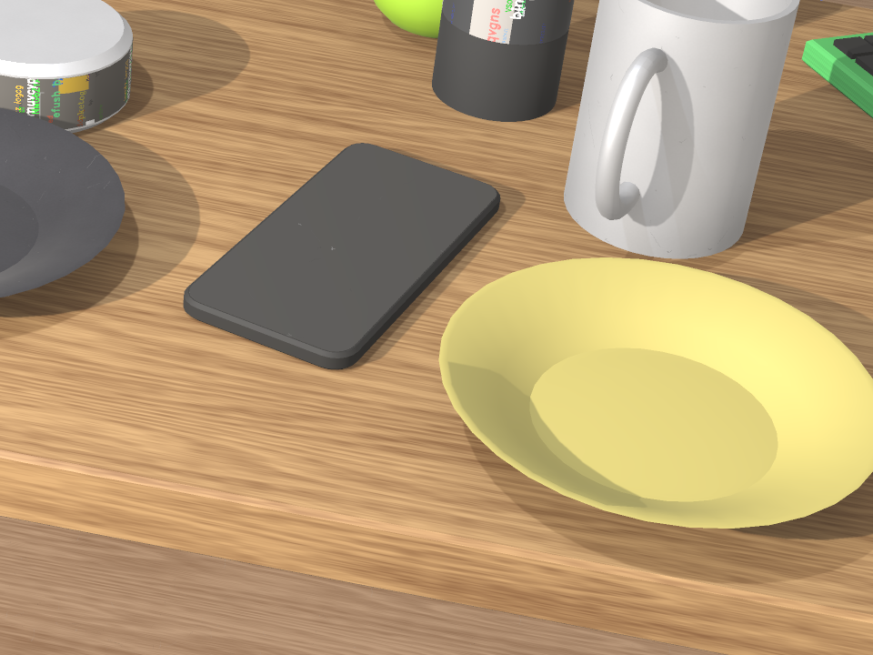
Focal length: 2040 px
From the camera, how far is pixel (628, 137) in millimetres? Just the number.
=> 842
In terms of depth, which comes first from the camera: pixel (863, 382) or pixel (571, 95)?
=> pixel (863, 382)
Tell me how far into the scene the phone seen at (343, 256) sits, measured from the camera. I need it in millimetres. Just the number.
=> 821
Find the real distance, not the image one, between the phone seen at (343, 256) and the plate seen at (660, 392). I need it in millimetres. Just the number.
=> 141
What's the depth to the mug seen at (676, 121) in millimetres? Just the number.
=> 830
